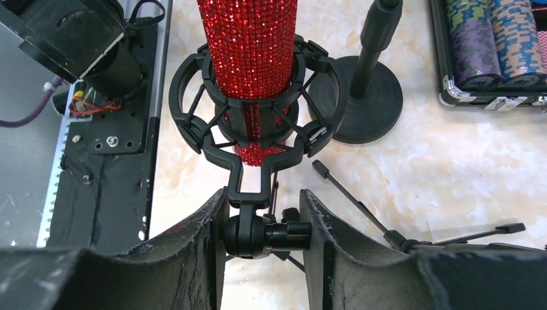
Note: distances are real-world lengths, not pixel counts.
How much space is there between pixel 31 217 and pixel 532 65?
57.5 cm

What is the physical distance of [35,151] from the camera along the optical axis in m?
0.35

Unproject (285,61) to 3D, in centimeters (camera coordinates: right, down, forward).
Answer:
(0.5, -4.3, 12.5)

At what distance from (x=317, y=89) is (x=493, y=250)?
30.6 cm

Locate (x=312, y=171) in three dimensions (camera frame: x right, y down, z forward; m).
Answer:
(0.044, 0.016, 0.318)

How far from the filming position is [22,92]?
0.38m

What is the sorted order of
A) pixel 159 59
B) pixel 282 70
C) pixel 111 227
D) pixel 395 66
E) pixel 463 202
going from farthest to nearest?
pixel 159 59 > pixel 395 66 > pixel 111 227 > pixel 463 202 > pixel 282 70

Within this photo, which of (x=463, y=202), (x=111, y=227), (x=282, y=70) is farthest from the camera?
(x=111, y=227)

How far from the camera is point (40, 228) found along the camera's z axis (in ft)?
1.06

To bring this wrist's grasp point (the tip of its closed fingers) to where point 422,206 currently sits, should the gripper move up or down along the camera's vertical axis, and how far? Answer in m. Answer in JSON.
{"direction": "down", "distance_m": 0.033}

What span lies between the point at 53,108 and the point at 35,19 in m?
0.18

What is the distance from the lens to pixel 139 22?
38.6 centimetres

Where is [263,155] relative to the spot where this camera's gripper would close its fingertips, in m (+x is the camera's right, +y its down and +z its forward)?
(-0.002, -0.021, 0.024)

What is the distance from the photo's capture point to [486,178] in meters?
0.30

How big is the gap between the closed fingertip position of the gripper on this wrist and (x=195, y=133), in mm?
52

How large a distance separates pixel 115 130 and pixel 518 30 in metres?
0.47

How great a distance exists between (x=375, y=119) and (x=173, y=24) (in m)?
0.31

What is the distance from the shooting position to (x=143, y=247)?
76 millimetres

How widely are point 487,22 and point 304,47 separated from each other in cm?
26.4

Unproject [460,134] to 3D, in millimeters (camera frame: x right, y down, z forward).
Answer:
(212, -25, 313)

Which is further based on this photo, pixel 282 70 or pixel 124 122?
pixel 124 122

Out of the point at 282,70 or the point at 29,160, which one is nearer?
the point at 282,70

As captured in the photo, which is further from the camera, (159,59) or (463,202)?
(159,59)

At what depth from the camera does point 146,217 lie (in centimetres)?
31.9

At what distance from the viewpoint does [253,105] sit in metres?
0.14

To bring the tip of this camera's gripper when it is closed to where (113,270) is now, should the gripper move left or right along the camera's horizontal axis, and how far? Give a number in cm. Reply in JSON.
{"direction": "left", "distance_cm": 2.0}

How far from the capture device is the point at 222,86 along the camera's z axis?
0.14m
